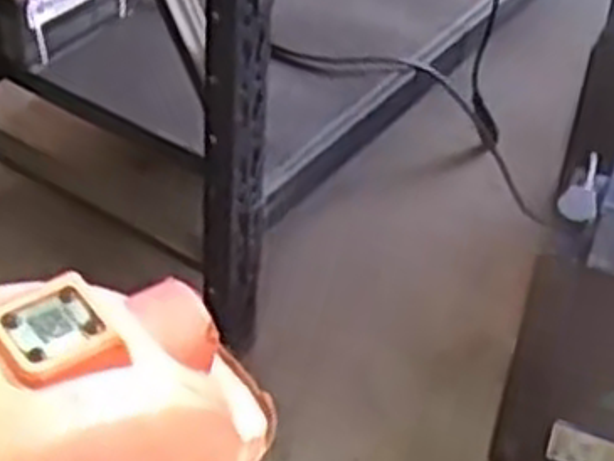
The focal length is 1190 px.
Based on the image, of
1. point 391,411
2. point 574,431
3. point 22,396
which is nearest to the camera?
point 22,396

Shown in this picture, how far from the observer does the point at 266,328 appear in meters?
1.16

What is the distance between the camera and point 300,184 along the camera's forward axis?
1.11 metres

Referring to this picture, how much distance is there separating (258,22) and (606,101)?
0.46m

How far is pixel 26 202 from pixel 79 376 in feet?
2.40

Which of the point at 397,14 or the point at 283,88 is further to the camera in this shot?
the point at 397,14

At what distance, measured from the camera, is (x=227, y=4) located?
0.90 m

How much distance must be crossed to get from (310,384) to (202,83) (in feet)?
1.08

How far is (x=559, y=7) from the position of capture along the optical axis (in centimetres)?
144.6

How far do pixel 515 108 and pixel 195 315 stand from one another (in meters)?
0.81

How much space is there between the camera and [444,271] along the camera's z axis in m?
1.23

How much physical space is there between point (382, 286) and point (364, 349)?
7.7 centimetres

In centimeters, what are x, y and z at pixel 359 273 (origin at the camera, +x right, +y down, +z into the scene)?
(5.3, 4.4, 122.0)

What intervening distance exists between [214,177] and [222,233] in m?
0.06

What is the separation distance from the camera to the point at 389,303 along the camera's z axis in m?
1.20

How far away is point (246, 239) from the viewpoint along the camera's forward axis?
1051mm

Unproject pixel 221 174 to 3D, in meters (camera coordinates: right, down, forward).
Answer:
(-0.071, -0.047, 0.992)

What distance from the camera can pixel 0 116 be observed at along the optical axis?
1.44m

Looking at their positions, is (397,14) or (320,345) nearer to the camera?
(320,345)

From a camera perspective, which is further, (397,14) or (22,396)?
(397,14)

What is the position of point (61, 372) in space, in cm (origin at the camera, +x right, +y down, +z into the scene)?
(-13.0, 7.5, 63.2)

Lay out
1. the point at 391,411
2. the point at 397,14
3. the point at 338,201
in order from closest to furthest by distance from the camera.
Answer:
the point at 391,411
the point at 338,201
the point at 397,14

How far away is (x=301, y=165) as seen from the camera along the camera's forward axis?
3.592 ft
